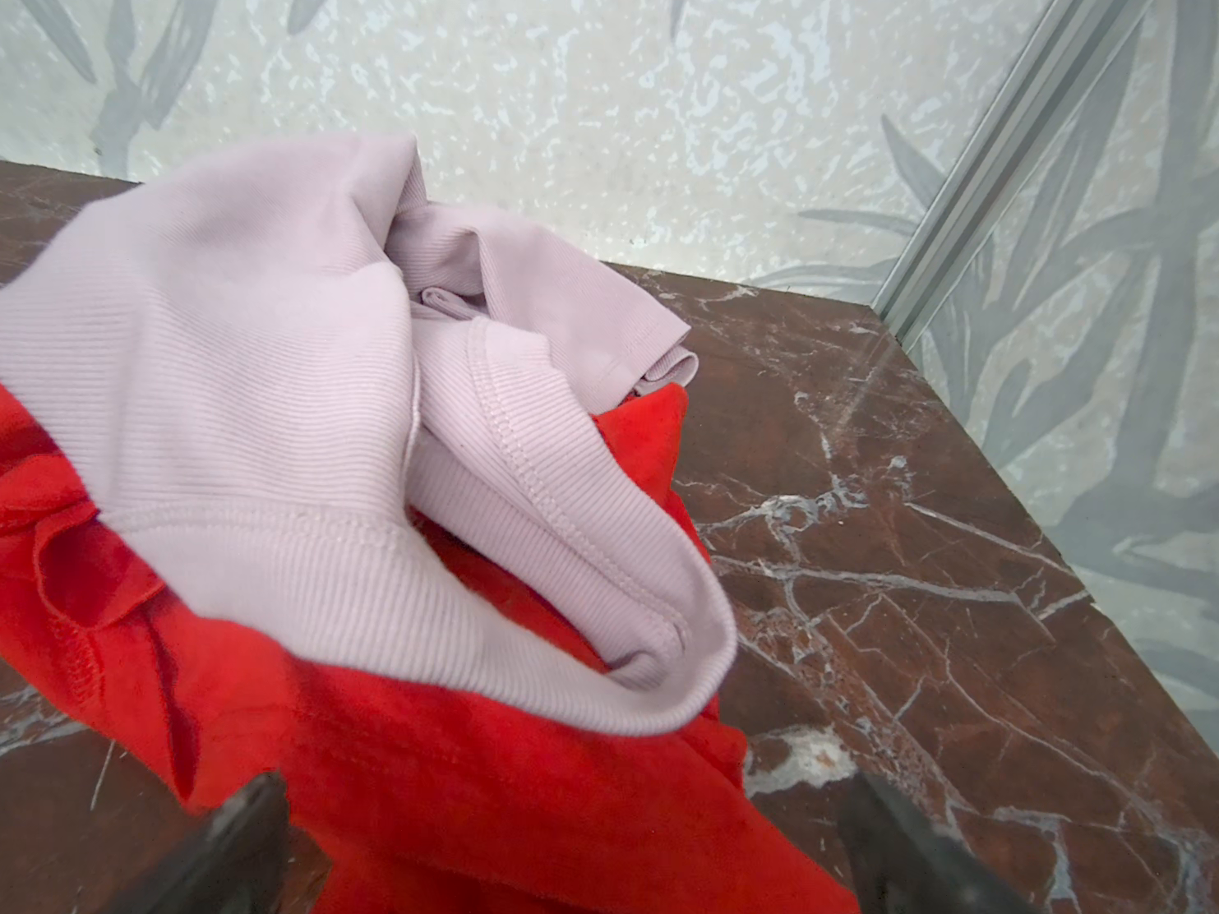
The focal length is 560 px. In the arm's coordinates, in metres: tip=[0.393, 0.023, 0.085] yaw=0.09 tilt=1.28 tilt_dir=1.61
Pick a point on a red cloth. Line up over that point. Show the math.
Red cloth: at (526, 842)
Spot straight below the gripper: (524, 863)
Error right in the image: about 0.000 m
Error up in the image: about 0.004 m
Image right, in the arm's axes = (cos(yaw), sin(yaw)) = (cos(0.09), sin(0.09)) = (0.996, 0.090)
Image up, in the arm's axes = (-sin(yaw), cos(yaw)) = (-0.090, 0.996)
Move = error right * image right + error up * image up = 0.000 * (0.996, 0.090) + 0.004 * (-0.090, 0.996) = (0.000, 0.004) m
New position = tip + move = (0.393, 0.023) + (0.000, 0.004) = (0.393, 0.027) m
Distance to move = sqrt(0.000^2 + 0.004^2) = 0.004 m
Lined up to begin with (within 0.02 m)? 0.004 < 0.02, so yes
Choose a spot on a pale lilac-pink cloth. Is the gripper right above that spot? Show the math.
Pale lilac-pink cloth: at (291, 348)
Spot straight below the gripper: (524, 863)
Error right in the image: about -0.068 m
Error up in the image: about 0.089 m
Image right, in the arm's axes = (cos(yaw), sin(yaw)) = (cos(0.09), sin(0.09)) = (0.996, 0.090)
Image up, in the arm's axes = (-sin(yaw), cos(yaw)) = (-0.090, 0.996)
Move = error right * image right + error up * image up = -0.068 * (0.996, 0.090) + 0.089 * (-0.090, 0.996) = (-0.076, 0.083) m
New position = tip + move = (0.393, 0.023) + (-0.076, 0.083) = (0.317, 0.106) m
Distance to move = sqrt((-0.076)^2 + 0.083^2) = 0.113 m
Lined up (within 0.02 m)? 0.113 >= 0.02, so no
